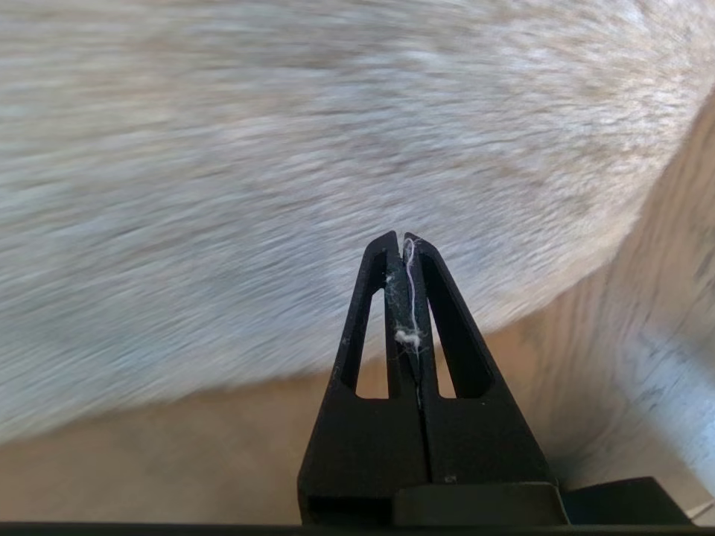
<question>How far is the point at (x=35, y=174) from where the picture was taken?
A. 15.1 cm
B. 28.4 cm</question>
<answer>A. 15.1 cm</answer>
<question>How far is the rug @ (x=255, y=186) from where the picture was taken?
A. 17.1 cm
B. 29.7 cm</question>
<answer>A. 17.1 cm</answer>
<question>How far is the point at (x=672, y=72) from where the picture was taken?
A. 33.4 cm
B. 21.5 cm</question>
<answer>B. 21.5 cm</answer>
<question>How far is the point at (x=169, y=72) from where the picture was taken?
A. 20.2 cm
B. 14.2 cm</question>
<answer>B. 14.2 cm</answer>
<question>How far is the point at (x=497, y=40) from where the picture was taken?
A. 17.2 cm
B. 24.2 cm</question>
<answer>A. 17.2 cm</answer>
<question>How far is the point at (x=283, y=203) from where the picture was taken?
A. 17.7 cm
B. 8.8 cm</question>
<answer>A. 17.7 cm</answer>
